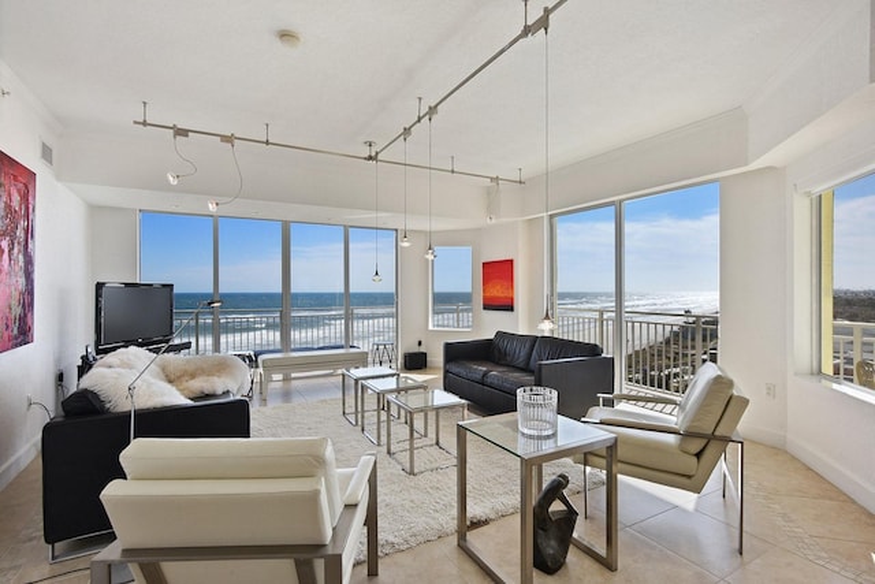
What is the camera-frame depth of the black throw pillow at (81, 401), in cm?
215.4
